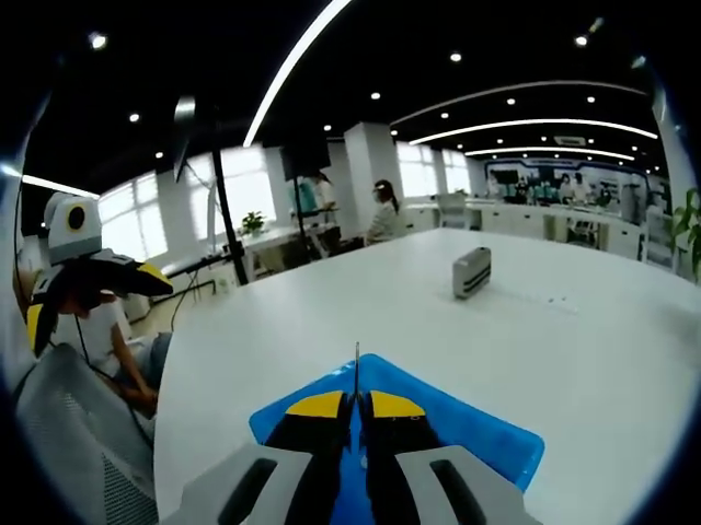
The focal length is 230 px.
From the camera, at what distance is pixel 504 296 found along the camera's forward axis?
34.8 centimetres

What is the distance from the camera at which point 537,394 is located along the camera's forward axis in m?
0.153

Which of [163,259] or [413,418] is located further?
[163,259]

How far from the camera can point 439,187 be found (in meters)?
5.605

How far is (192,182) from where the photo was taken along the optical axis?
3234 mm

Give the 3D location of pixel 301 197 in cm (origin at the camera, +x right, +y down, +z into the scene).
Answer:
(-43.2, -69.0, 181.0)

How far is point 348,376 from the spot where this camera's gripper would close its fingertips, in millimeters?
61

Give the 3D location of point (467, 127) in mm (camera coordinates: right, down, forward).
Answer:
(2388, -3225, 3666)

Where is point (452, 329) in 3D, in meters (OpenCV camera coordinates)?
(0.138, 0.069, 0.296)

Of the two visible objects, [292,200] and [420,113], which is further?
[420,113]

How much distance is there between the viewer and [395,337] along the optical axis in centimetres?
30.4

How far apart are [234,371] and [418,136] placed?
5913mm

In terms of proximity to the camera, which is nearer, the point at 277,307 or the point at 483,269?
the point at 483,269

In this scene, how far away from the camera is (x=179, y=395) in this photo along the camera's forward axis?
21.5 centimetres

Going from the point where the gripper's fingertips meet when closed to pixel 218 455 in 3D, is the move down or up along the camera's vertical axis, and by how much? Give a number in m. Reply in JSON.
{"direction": "down", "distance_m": 0.102}

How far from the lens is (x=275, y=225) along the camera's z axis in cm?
429.6

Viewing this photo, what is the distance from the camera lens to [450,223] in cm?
273.2

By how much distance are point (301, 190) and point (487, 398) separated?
1.917 metres

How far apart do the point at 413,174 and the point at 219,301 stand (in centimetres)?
560.6

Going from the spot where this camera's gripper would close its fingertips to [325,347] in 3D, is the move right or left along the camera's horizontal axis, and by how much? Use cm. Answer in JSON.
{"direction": "left", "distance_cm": 4.2}

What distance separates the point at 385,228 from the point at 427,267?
1.647 m

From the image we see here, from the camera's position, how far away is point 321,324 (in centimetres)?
37.1

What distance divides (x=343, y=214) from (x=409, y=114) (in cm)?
252.2

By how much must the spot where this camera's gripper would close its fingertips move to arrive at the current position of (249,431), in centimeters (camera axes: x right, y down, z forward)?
(-10.6, 8.7, 4.9)

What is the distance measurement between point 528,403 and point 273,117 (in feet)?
14.436

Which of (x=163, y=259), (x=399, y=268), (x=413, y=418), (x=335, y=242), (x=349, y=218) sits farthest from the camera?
(x=349, y=218)

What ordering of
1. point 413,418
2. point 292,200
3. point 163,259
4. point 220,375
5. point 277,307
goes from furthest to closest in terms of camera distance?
point 163,259
point 292,200
point 277,307
point 220,375
point 413,418
